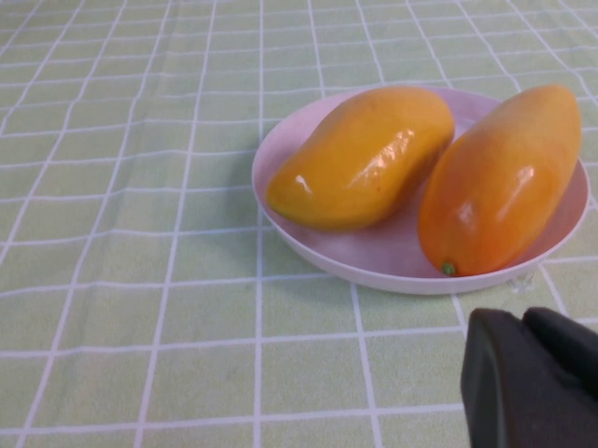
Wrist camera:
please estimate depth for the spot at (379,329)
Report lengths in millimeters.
Around 258 millimeters

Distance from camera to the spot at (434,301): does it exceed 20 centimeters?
Yes

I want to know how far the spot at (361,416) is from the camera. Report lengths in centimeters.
Around 22.7 centimeters

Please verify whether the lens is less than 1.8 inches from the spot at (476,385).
No

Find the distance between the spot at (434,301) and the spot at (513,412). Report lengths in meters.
Around 0.197 meters

